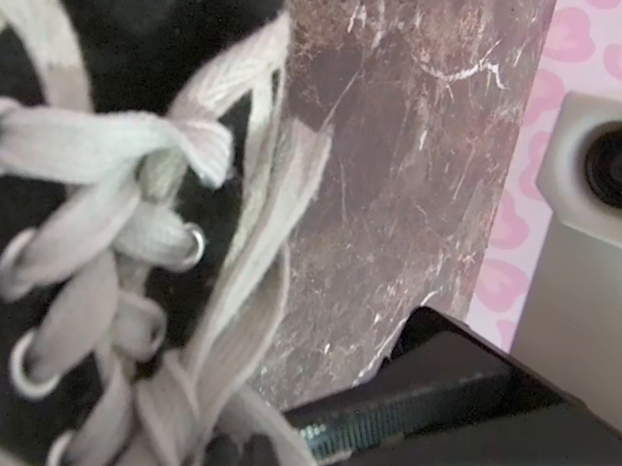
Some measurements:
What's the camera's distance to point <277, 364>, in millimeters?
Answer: Its depth is about 257 millimeters.
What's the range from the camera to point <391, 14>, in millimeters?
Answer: Maybe 244 millimeters.
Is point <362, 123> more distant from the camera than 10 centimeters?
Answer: Yep
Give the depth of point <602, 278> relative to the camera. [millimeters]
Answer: Looks like 164 millimeters.
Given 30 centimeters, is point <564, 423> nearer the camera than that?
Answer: Yep
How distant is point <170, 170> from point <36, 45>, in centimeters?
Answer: approx 2.6 centimeters
